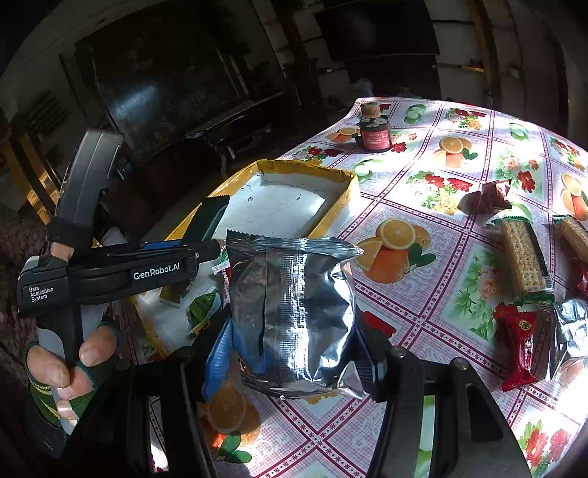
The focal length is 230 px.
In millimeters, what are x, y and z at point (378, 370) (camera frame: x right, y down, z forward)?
(32, 44, 69)

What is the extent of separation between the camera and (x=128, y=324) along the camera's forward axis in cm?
24.9

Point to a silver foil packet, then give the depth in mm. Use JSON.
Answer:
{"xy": [289, 313], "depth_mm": 98}

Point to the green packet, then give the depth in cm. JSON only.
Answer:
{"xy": [209, 220], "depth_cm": 20.7}

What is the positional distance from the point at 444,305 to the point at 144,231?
118.88 inches

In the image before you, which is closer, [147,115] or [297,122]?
[297,122]

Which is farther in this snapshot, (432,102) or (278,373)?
(432,102)

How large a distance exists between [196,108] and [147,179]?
115.2 centimetres

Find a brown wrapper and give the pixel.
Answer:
(488, 198)

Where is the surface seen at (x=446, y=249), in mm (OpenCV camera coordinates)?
(158, 0, 192)

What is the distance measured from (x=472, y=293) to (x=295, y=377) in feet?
0.56

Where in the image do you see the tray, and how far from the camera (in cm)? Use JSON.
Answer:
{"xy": [338, 206], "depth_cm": 24.0}

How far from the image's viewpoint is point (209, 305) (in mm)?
199

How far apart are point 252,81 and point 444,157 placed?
351.8 cm

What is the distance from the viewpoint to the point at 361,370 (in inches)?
3.22

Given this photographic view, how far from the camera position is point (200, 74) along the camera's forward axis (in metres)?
2.22

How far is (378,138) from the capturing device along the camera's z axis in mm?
344

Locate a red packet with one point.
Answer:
(518, 341)

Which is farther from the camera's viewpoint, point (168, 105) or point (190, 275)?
point (168, 105)

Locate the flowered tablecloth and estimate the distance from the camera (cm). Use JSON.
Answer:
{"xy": [423, 206], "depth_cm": 24.2}

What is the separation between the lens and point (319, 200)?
31.2 cm

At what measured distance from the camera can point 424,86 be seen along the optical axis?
153.0cm

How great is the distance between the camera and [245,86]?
2707mm
